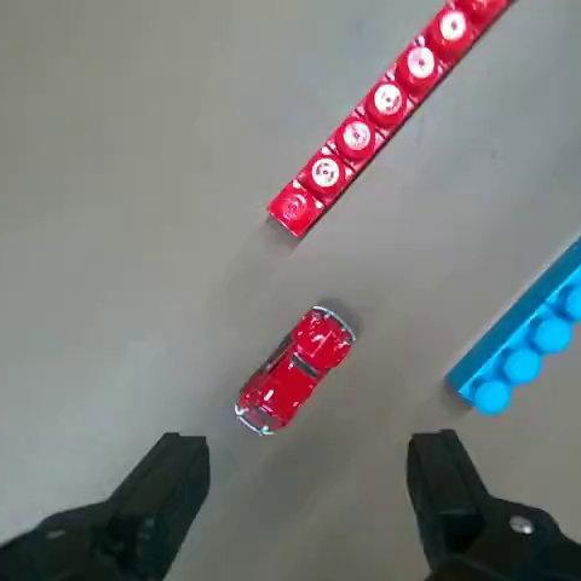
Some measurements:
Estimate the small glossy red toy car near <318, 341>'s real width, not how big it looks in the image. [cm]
4.3 cm
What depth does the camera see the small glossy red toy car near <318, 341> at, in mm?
358 mm
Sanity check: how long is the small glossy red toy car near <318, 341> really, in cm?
11.9 cm
